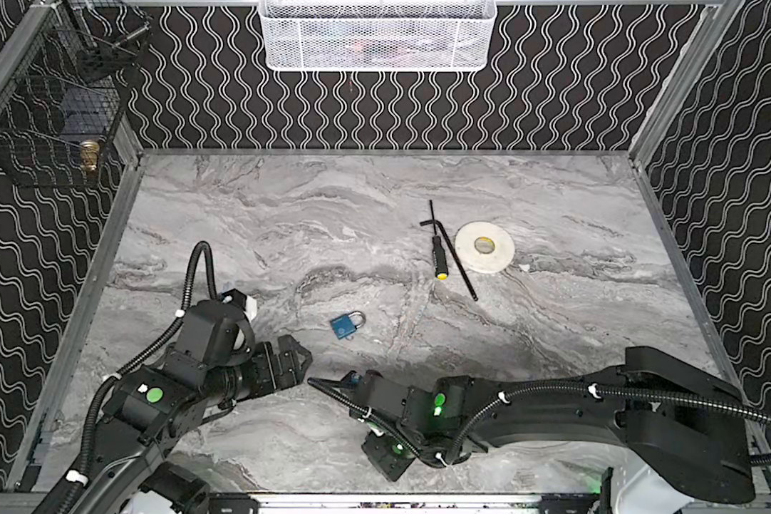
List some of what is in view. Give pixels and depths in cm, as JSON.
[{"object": "brass padlock in basket", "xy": [89, 147], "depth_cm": 82.6}, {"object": "white tape roll", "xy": [487, 248], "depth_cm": 106.0}, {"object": "black hex key", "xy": [436, 222], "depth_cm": 109.5}, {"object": "black yellow screwdriver", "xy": [438, 261], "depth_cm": 101.4}, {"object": "black wire basket", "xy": [48, 117], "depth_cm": 94.4}]
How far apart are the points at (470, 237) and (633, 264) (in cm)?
31.7
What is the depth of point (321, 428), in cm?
84.5
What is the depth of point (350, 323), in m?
0.947
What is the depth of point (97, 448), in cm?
50.0
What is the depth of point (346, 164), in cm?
120.8
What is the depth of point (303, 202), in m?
1.136
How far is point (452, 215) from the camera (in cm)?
110.9
